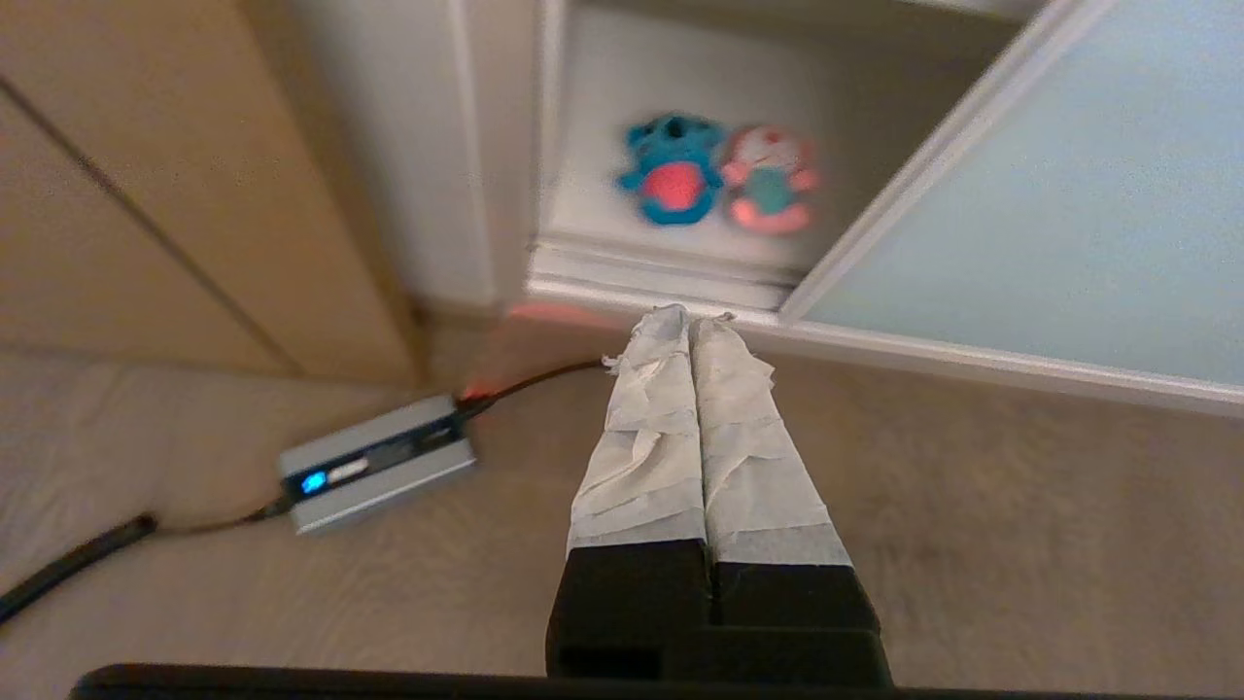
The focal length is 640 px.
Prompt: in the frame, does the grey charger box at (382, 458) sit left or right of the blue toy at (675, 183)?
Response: left

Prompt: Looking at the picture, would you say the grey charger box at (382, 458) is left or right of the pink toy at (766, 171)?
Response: left

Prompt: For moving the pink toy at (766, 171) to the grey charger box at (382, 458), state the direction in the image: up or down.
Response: down

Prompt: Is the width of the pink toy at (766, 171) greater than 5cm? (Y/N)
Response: Y

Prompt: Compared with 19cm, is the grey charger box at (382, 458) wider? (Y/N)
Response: N

